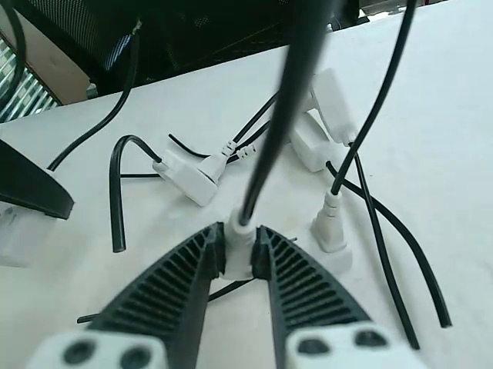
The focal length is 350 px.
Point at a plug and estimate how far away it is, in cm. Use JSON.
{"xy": [239, 249], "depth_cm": 12.9}
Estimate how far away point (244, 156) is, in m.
0.294
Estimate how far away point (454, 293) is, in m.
0.196
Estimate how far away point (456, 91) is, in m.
0.295
